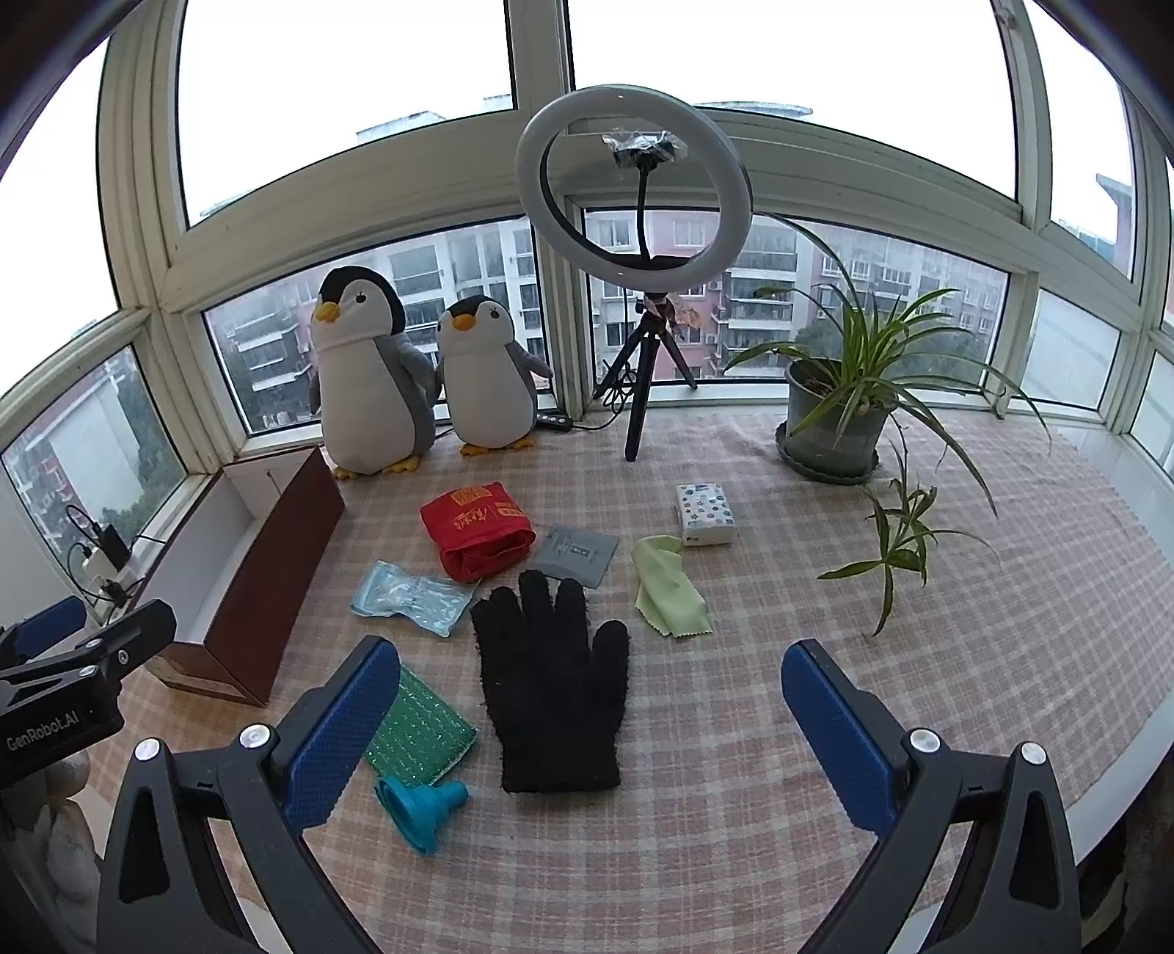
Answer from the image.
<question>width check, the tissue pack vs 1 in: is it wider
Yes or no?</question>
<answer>yes</answer>
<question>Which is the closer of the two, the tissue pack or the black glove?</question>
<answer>the black glove</answer>
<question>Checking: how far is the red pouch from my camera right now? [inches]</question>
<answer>17.3 in</answer>
